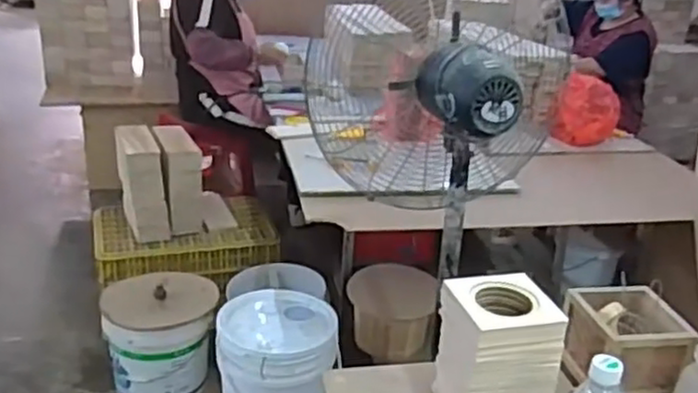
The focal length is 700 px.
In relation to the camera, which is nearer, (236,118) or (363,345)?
(363,345)

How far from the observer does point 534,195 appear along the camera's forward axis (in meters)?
2.331

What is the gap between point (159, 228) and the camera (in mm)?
2259

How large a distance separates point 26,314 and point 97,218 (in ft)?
1.263

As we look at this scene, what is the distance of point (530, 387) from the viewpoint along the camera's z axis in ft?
3.018

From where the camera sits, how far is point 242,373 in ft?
5.455

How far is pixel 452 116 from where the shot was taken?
1196 mm

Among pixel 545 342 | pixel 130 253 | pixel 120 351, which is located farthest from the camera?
pixel 130 253

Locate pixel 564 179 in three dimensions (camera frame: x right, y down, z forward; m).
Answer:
(0.709, -0.056, 2.270)

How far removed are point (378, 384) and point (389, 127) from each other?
47.73 inches

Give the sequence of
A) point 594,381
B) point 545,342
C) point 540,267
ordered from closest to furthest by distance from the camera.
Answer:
point 594,381 < point 545,342 < point 540,267

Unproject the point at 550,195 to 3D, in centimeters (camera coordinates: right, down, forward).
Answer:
(67.2, -0.5, 229.9)

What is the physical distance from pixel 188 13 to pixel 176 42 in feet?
0.717

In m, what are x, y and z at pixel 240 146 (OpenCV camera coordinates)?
(-0.434, -0.201, 2.832)

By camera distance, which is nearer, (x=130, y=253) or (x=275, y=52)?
(x=130, y=253)

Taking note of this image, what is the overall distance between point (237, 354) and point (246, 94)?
1.249 m

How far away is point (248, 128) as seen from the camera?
2809 mm

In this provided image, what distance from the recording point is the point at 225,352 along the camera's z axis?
1.684 metres

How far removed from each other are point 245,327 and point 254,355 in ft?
0.337

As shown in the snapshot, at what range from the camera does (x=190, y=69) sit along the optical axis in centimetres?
267.6

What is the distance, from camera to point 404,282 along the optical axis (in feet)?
6.620

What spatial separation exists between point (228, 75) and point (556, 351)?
1971 mm

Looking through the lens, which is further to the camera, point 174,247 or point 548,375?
point 174,247
